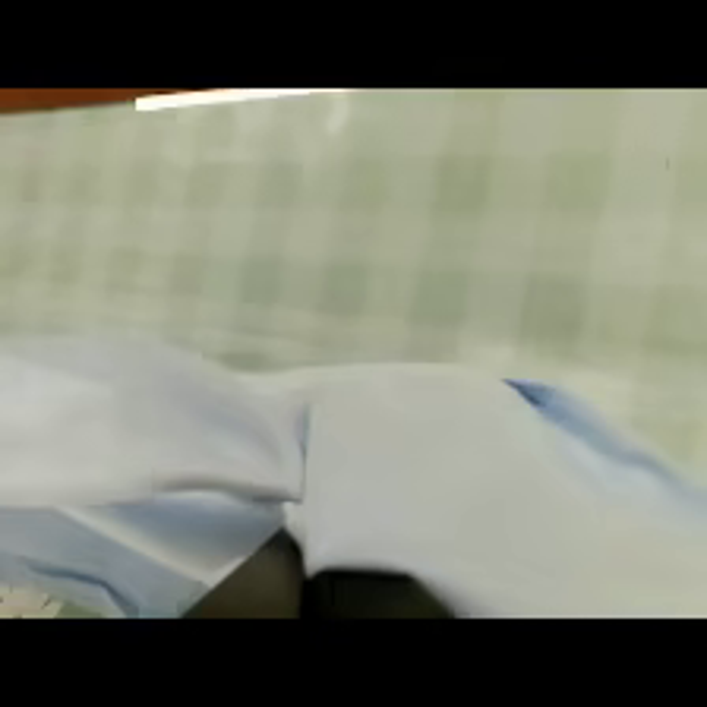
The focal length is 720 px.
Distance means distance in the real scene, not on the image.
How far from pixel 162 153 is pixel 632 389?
0.44 metres

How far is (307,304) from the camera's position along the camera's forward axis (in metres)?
0.55

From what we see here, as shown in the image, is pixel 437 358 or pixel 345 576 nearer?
pixel 345 576

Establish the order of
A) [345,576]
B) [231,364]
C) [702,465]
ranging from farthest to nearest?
[231,364] → [702,465] → [345,576]

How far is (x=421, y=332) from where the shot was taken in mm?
506

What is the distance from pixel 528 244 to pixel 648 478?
16.5 cm

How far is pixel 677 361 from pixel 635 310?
3.8 centimetres

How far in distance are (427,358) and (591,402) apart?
111mm

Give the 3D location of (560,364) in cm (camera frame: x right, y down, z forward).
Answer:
(16.1, -1.8, 46.0)

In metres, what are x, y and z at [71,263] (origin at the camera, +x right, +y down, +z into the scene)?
(-0.224, -0.123, 0.687)

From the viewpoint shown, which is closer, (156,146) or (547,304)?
(547,304)

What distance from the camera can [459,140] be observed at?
1.650ft

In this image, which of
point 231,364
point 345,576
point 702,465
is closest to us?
point 345,576

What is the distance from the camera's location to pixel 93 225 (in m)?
0.68

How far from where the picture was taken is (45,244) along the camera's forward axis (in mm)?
708

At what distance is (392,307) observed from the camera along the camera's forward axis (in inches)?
20.39

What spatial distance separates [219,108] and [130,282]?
0.554 ft

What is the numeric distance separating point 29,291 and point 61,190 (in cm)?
10.3

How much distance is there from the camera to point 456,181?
503 mm

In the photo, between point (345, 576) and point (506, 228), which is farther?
point (506, 228)

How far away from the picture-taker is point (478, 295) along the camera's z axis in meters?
0.49

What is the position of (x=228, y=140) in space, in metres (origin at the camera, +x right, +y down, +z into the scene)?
(-0.066, -0.214, 0.612)

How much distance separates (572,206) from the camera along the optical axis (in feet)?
1.51
